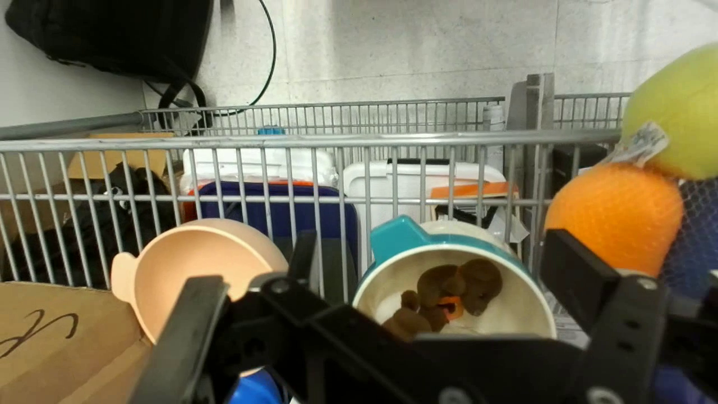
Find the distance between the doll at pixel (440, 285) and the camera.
about 0.274 m
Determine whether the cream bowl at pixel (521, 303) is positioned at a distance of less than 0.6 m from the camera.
yes
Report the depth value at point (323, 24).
about 0.956 m
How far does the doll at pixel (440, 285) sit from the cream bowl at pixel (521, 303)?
about 0.051 m
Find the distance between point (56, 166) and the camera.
about 0.772 m
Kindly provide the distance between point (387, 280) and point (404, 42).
about 0.785 m
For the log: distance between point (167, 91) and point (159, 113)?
about 0.055 m
